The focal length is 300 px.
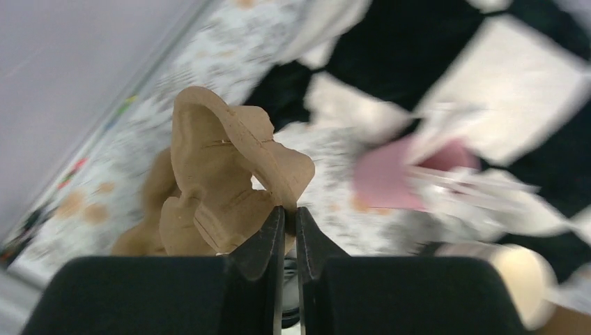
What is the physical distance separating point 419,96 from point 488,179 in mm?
170

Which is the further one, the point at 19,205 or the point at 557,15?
the point at 19,205

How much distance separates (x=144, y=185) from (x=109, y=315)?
383mm

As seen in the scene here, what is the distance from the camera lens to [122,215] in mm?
423

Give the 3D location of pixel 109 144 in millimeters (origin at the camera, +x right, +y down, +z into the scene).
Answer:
(-271, -38, 430)

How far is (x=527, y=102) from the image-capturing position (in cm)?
37.2

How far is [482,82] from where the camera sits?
0.37 metres

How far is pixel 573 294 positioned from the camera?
0.60 metres

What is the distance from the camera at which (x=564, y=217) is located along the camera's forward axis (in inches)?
17.05

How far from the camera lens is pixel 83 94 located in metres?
0.39

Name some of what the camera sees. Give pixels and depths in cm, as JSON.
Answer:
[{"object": "cardboard carrier", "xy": [223, 167], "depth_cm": 19.0}]

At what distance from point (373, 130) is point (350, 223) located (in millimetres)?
161

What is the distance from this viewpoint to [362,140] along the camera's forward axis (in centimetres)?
51.5

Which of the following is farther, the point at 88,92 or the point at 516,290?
the point at 88,92

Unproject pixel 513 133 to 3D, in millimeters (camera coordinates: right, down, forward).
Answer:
(283, -48, 387)

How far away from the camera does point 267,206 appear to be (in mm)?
185

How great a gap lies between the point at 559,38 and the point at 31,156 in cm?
66.9

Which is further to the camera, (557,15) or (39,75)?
(557,15)
